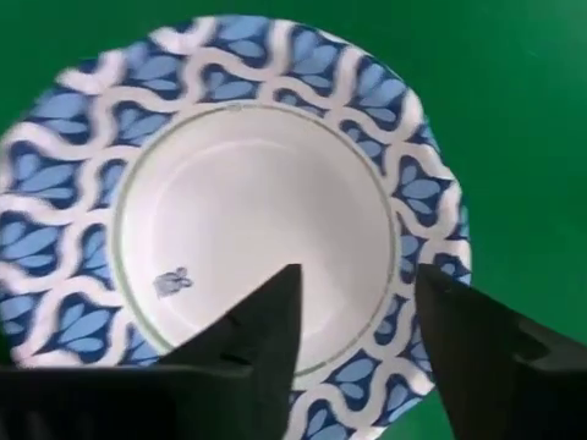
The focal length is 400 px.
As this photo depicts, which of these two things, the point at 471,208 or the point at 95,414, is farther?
the point at 471,208

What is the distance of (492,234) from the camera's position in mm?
188

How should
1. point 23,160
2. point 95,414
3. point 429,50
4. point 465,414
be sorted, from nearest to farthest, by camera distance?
1. point 95,414
2. point 465,414
3. point 23,160
4. point 429,50

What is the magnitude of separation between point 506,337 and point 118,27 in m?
0.200

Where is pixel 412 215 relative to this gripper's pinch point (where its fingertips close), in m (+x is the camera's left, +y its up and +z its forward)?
(-0.026, 0.021, 0.049)

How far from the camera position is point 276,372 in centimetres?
7.5

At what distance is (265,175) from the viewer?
0.183 metres

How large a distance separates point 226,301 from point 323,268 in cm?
4.8

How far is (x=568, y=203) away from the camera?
0.183 metres

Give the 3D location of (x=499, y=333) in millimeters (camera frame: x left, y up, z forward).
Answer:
(-35, -19, 65)

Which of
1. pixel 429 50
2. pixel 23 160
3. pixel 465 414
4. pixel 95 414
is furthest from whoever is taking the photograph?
pixel 429 50

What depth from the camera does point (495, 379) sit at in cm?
6.4

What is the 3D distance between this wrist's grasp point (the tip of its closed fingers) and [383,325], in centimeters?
6.9

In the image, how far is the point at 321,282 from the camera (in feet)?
0.605

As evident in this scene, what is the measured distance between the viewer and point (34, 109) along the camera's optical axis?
0.511 ft

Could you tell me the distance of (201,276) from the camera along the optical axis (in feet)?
0.623

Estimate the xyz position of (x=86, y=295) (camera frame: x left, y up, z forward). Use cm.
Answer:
(8.9, -3.2, 18.1)

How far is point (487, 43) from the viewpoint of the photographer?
0.178 meters

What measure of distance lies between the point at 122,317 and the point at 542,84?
0.221 m

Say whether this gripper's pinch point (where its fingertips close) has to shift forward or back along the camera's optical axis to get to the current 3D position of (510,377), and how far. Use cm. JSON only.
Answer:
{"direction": "back", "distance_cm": 4.8}

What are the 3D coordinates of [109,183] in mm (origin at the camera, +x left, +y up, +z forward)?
(81, 16, 187)

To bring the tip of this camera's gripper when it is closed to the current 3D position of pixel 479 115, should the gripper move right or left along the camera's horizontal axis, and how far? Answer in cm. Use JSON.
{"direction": "right", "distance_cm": 6.7}

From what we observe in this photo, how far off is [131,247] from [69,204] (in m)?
0.031

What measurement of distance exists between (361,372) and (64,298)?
0.421ft

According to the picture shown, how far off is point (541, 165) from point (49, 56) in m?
0.235

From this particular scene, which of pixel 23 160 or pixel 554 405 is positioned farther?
pixel 23 160

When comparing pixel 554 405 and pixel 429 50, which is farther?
pixel 429 50
